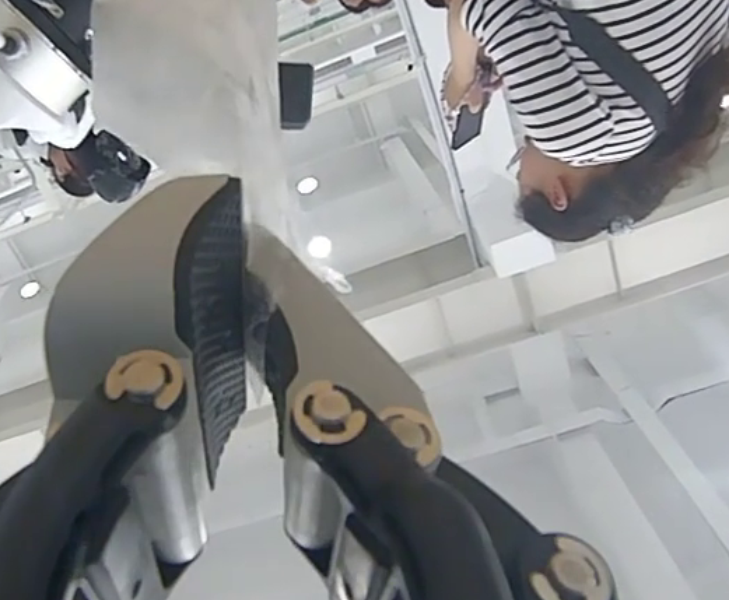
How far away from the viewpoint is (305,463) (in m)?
0.09

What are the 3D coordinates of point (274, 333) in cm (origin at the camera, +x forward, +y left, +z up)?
(11.0, 1.4, -0.6)

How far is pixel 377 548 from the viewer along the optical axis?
0.275ft

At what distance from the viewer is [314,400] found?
0.09m

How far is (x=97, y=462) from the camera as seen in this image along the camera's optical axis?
8.2cm

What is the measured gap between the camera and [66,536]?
0.244 feet

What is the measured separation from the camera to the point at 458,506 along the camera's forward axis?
85 millimetres

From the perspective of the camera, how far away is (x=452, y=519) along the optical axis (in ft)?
0.27

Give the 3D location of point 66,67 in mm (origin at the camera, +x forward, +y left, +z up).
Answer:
(264, 127, 100)

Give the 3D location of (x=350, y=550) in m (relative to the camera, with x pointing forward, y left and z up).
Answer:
(0.088, 0.002, -0.031)

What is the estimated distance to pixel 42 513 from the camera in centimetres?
7.5

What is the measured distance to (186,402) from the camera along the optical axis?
0.09 meters
